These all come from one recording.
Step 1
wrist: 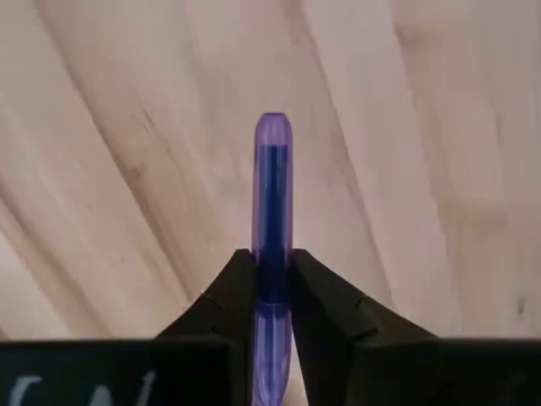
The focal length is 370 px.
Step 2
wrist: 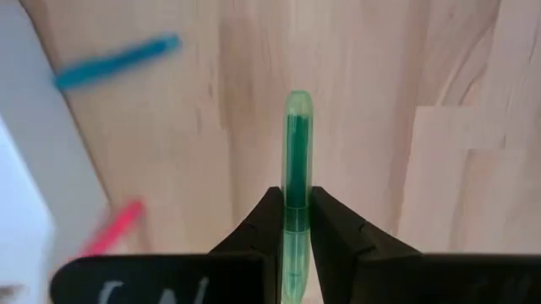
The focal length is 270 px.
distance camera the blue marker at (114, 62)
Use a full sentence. The blue marker at (114, 62) is at a depth of 0.182 m.
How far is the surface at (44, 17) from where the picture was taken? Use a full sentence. Looking through the camera, the surface at (44, 17) is about 0.176 m away.
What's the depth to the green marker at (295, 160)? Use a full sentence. The camera is separated from the green marker at (295, 160) by 0.099 m.
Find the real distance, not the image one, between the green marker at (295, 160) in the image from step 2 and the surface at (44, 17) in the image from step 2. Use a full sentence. The segment joining the green marker at (295, 160) in the image from step 2 and the surface at (44, 17) in the image from step 2 has a length of 0.197 m.
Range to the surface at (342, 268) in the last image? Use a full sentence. In camera coordinates, the surface at (342, 268) in the last image has a depth of 0.068 m.
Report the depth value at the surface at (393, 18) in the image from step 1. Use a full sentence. The estimated depth of the surface at (393, 18) in the image from step 1 from the camera is 0.215 m.
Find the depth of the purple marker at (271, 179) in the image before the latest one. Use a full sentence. Relative to the camera, the purple marker at (271, 179) in the image before the latest one sits at a depth of 0.096 m.
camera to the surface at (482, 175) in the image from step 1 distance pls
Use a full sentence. The surface at (482, 175) in the image from step 1 appears at a camera distance of 0.253 m.
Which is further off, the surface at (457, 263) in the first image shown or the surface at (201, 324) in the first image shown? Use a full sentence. Between the surface at (457, 263) in the first image shown and the surface at (201, 324) in the first image shown, the object deeper in the scene is the surface at (457, 263) in the first image shown.
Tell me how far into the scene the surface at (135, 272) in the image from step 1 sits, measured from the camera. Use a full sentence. The distance from the camera to the surface at (135, 272) in the image from step 1 is 0.248 m.
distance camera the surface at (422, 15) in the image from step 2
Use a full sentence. The z-distance from the camera to the surface at (422, 15) in the image from step 2 is 0.180 m.
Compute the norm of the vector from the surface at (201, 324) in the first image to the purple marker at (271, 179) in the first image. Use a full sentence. In the real scene, the surface at (201, 324) in the first image and the purple marker at (271, 179) in the first image are separated by 0.045 m, point to point.
